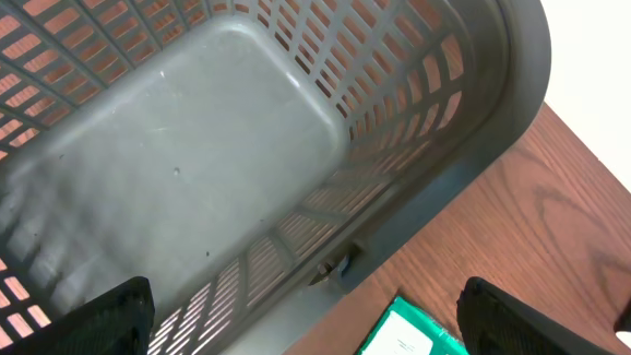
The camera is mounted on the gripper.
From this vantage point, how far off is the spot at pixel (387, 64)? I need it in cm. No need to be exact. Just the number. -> 32
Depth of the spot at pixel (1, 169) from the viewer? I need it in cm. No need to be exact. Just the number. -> 36
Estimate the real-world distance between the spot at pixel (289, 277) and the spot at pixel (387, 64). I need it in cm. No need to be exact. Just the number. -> 23
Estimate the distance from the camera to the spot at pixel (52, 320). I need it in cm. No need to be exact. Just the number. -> 36
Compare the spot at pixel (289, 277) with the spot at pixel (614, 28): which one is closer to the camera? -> spot at pixel (289, 277)
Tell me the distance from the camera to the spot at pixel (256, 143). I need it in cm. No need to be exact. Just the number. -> 42
